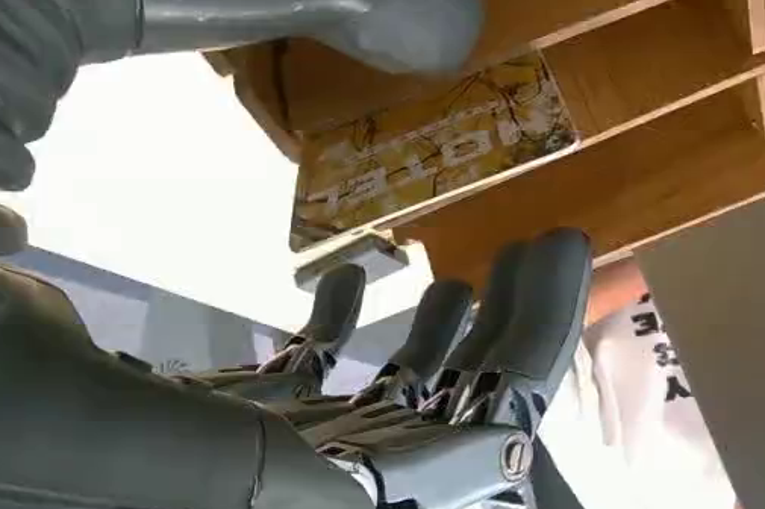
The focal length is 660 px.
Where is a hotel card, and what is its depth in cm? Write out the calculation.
Pixel: (434, 149)
Endpoints: (295, 200), (561, 101)
Span in pixels = sqrt((561 - 295)**2 + (200 - 101)**2) = 284 px
Actual span ~ 5.4 cm
Depth = focal length * actual span / span in pixels = 660 * 5.4 / 284 = 12.5 cm
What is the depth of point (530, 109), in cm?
12.3
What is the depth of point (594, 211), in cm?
18.2
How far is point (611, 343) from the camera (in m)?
0.976
